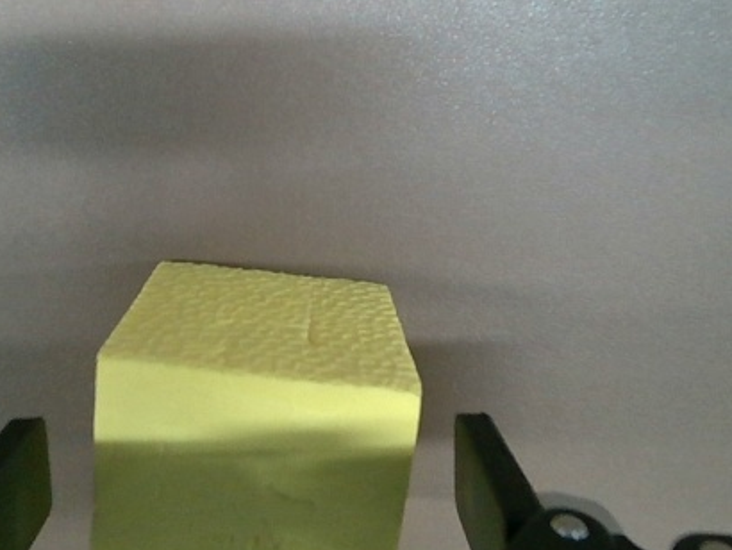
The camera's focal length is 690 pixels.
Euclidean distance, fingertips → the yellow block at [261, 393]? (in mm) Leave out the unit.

47

